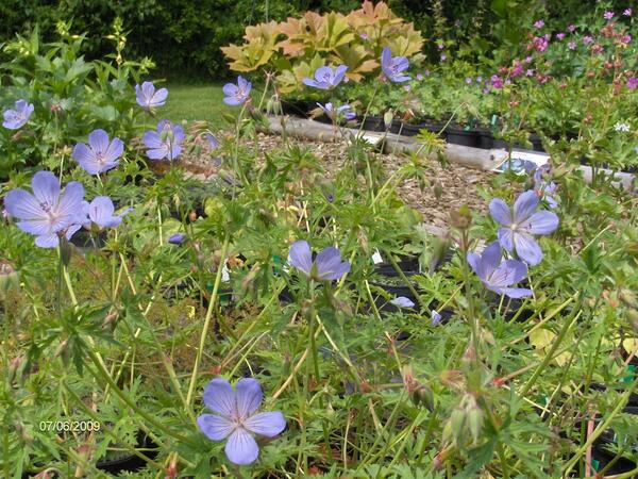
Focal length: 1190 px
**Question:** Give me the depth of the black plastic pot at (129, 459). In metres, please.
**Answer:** 1.274

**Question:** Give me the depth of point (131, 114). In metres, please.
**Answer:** 2.152

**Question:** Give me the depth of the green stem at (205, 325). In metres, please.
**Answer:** 1.122

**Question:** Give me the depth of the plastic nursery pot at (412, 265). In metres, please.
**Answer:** 1.791

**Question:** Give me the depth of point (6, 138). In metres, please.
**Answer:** 2.003

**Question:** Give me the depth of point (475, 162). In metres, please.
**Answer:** 2.568

